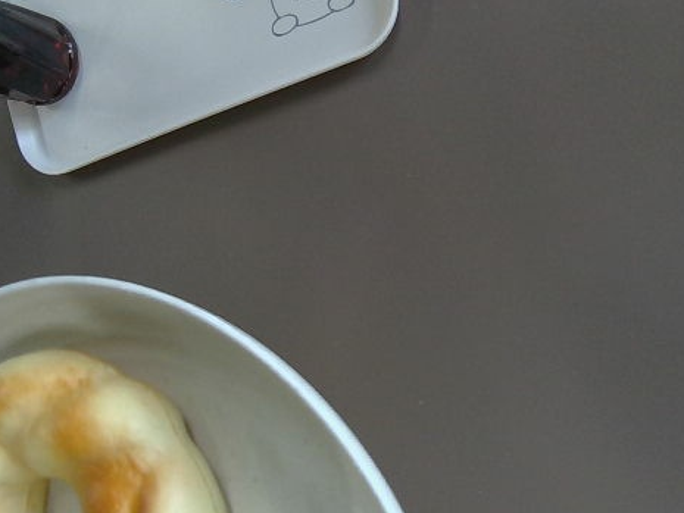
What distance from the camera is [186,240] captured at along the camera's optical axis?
482mm

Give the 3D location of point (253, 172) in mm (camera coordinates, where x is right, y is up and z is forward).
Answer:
(-60, 57, 461)

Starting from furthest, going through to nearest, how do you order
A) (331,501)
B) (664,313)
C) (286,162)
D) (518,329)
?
(286,162), (518,329), (664,313), (331,501)

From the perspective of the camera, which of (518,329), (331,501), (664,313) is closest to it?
(331,501)

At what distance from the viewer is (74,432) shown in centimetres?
17.9

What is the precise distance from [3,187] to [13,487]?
1.313ft

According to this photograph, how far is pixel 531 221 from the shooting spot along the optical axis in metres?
0.400

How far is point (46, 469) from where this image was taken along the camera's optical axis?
18.7cm

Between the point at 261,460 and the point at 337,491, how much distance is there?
2.5 centimetres

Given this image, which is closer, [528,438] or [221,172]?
[528,438]

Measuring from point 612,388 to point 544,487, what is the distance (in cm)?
7.3

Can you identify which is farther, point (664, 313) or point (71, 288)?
point (664, 313)

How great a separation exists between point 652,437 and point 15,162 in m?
0.487

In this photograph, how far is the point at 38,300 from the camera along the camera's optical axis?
0.620ft

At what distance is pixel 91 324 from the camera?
0.620 ft

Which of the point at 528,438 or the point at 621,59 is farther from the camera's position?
the point at 528,438

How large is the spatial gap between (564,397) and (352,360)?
0.435 ft

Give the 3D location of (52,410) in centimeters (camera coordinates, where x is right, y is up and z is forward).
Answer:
(-7.7, -4.1, 18.3)

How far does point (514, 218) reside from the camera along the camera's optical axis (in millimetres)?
403

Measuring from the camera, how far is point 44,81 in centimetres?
48.2

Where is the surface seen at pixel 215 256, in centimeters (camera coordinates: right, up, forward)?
(-8.8, 0.0, 47.4)

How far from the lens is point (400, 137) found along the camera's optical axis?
1.392 feet

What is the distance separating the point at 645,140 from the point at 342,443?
0.294m
